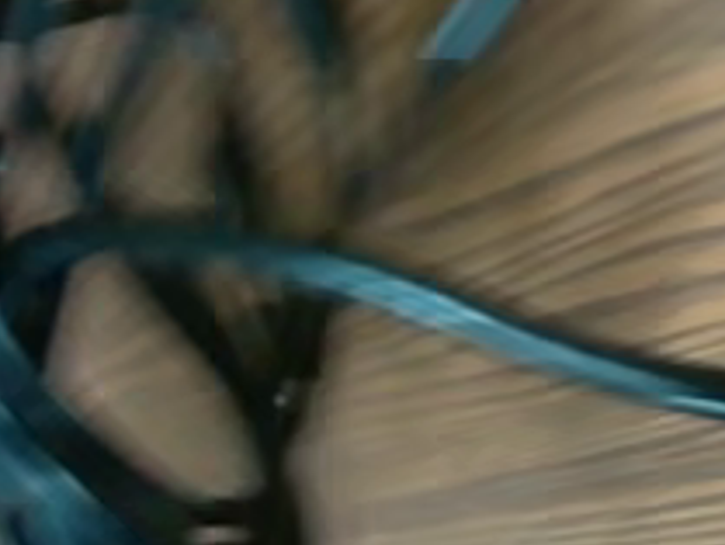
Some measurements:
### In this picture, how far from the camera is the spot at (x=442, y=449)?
I'd say 301mm.

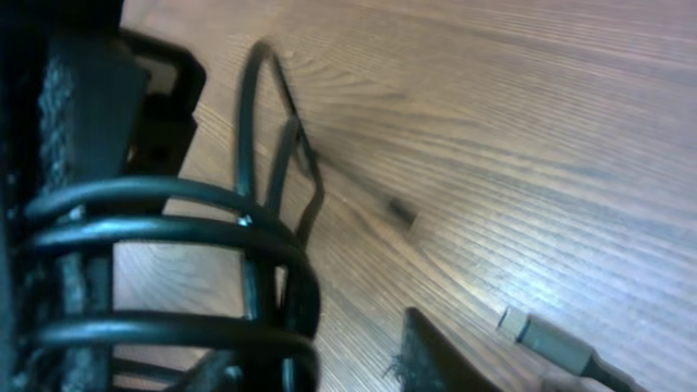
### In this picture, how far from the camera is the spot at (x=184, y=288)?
I'd say 398mm.

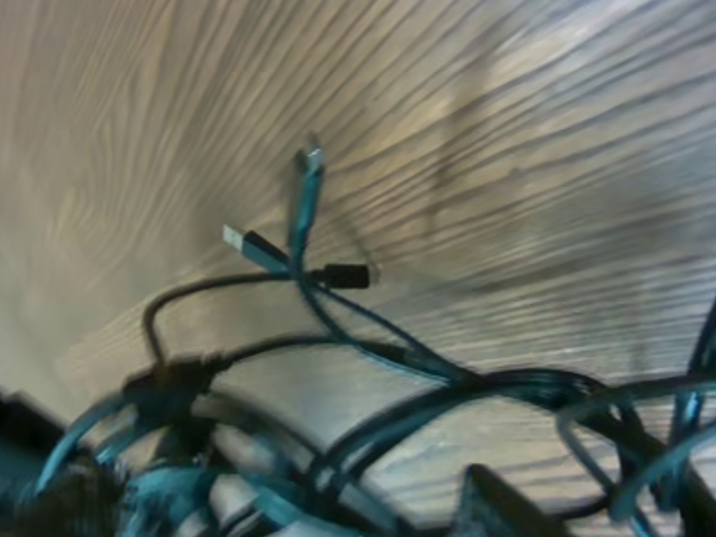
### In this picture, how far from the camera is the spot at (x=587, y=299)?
I'd say 231mm.

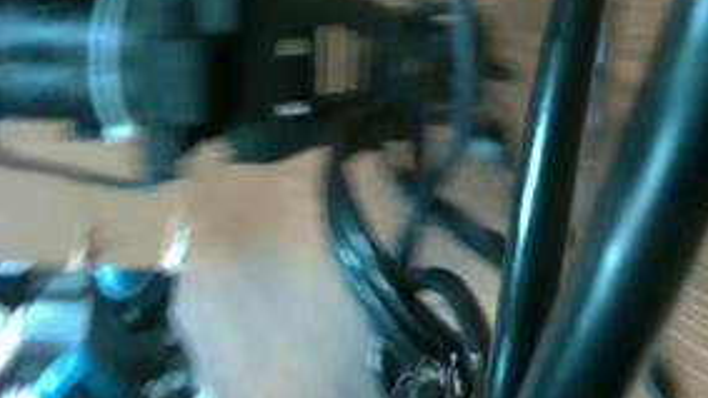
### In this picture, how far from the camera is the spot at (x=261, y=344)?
I'd say 769mm.

